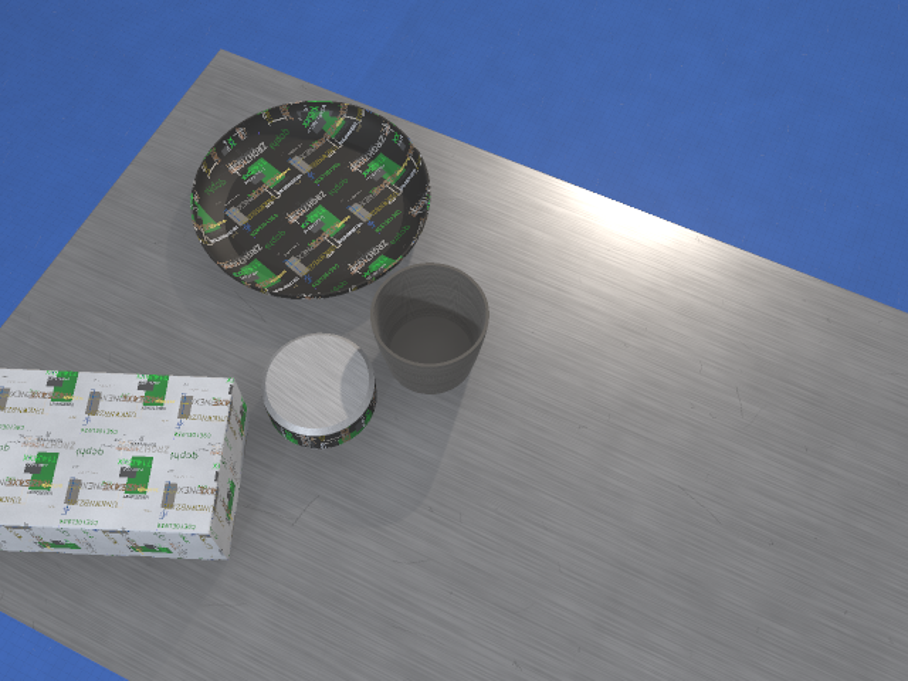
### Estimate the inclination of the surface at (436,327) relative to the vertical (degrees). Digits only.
90

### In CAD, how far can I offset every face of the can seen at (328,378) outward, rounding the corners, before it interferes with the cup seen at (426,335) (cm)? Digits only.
1.0

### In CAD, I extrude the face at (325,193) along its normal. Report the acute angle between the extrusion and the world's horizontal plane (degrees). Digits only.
90

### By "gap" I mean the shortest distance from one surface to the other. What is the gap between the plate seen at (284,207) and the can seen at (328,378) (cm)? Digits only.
3.6

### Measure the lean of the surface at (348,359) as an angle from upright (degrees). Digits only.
90

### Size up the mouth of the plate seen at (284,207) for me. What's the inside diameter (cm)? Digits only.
19.7

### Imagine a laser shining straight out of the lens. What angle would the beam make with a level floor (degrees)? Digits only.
63

